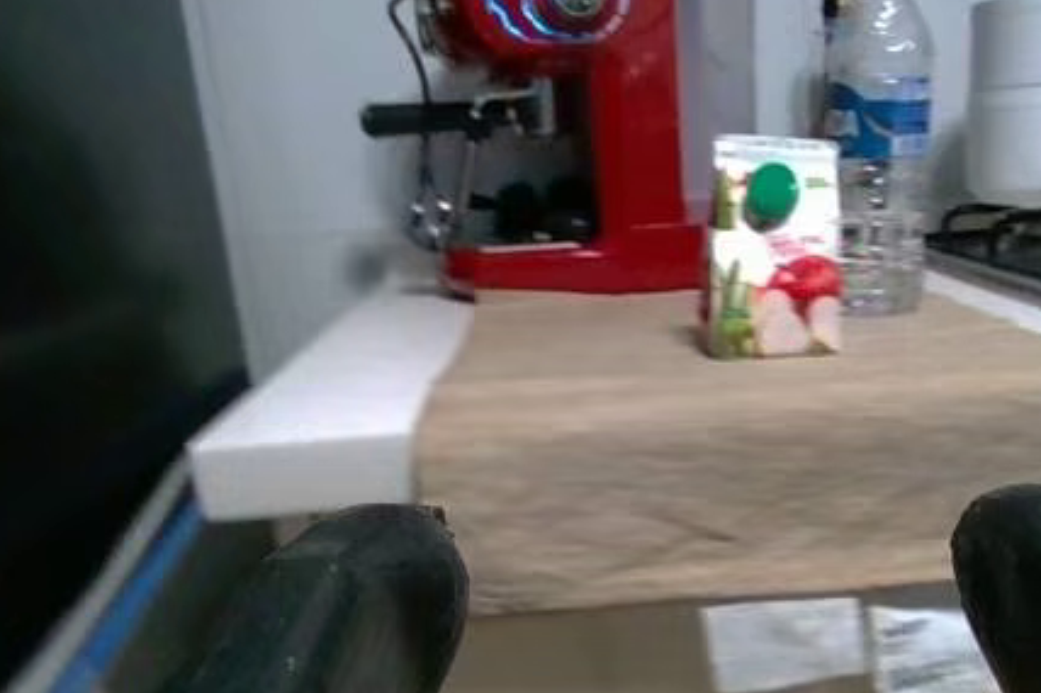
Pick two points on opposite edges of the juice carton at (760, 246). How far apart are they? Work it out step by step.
True size ≈ 6.8 cm
Opposite edges: (706, 246), (837, 246)
Apparent size = 837 − 706 = 131 px
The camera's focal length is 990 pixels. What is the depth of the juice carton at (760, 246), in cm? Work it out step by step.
Depth = focal length × true size / apparent size = 990 × 6.8 / 131 = 51.4 cm
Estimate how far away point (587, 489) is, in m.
0.432
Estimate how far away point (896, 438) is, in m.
0.442
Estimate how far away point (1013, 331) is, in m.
0.535
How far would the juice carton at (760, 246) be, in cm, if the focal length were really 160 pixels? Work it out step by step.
Depth = focal length × true size / apparent size = 160 × 6.8 / 131 = 8.3 cm
